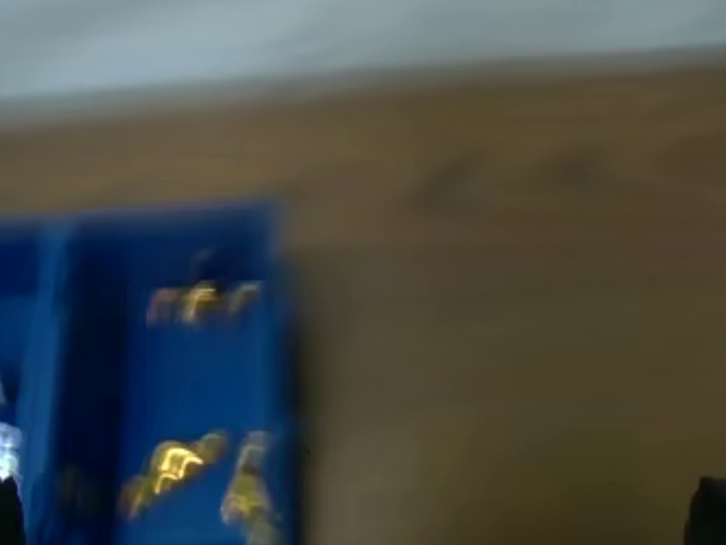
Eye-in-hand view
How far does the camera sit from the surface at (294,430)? Roughly 36.4 cm.
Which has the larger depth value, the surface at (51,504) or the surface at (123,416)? The surface at (123,416).
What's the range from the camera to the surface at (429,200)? Roughly 41.8 cm.
